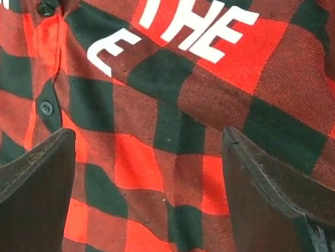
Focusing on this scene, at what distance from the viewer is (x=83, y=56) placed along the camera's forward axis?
0.29 m

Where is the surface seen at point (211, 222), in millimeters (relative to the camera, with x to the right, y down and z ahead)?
(32, 67, 288)

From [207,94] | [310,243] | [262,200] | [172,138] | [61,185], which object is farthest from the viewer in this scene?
[172,138]

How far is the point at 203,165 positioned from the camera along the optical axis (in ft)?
0.91

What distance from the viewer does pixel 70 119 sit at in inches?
12.40

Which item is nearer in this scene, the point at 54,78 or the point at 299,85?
the point at 299,85

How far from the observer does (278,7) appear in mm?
191

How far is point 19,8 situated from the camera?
29.1 cm

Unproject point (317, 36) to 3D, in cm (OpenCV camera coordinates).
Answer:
(6.9, -4.1, 17.9)

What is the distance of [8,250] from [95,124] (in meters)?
0.22

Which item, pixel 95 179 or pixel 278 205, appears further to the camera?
pixel 95 179

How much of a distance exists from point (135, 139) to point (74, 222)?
0.11 metres

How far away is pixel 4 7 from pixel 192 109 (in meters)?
0.18

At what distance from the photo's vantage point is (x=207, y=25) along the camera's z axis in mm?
233

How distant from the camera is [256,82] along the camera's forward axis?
190 millimetres

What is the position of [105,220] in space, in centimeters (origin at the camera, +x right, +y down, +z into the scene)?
(-5.2, 7.8, 33.8)

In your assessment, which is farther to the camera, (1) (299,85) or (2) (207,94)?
(2) (207,94)

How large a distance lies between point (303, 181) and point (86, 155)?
249 mm

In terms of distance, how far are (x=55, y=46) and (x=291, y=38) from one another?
0.616 feet

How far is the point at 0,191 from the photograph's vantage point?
0.294 ft

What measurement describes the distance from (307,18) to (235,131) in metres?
0.08

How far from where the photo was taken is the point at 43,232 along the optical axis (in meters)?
0.11

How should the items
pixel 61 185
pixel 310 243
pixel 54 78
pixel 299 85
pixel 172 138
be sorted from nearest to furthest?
pixel 310 243
pixel 61 185
pixel 299 85
pixel 172 138
pixel 54 78
